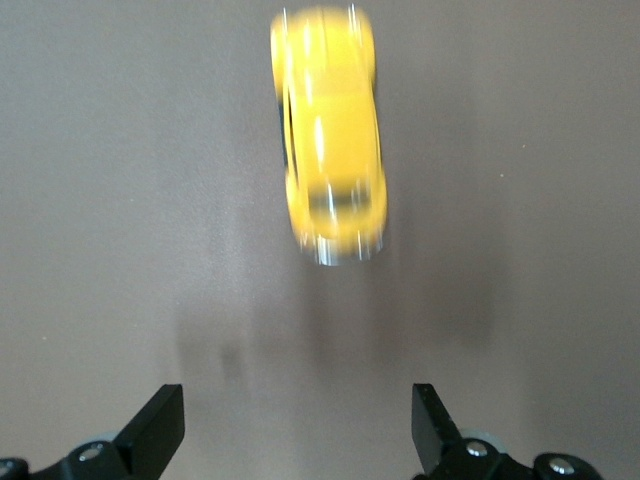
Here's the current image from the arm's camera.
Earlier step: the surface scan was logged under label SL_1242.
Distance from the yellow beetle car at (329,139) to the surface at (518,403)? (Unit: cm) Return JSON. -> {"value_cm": 16.6}
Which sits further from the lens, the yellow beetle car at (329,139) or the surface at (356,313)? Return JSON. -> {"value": "surface at (356,313)"}
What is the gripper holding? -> Nothing.
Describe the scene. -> A yellow toy car, blurred by motion, is near the top of the view on a smooth, slightly shiny grey surface. Two black gripper fingers with metal screws reach in from the bottom corners, set apart from each other. Soft shadows and reflections show on the surface between them.
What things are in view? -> A yellow toy car and two black gripper fingers are in view over a plain grey surface.
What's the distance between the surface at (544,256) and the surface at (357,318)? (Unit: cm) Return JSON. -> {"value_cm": 9.5}
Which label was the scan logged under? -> The scan was logged under SL_1242.
